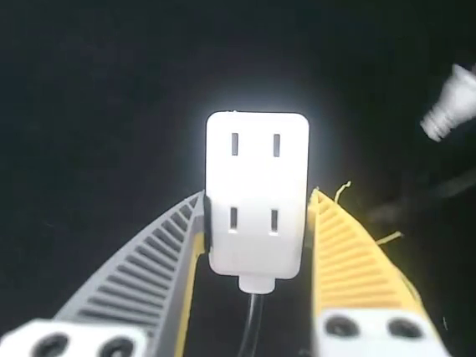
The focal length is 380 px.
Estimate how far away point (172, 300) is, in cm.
8.5
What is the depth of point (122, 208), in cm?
23.5
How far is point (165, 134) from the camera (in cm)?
21.9
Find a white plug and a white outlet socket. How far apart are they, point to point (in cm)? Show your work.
White plug: pixel (468, 98), depth ≈ 20.6 cm
White outlet socket: pixel (257, 165), depth ≈ 12.3 cm
Offset in the image plane ≈ 11.8 cm
Depth offset = 20.6 − 12.3 = 8.3 cm
Distance = √(offset in the image plane² + depth offset²) = √(11.8² + 8.3²) = 14.4 cm
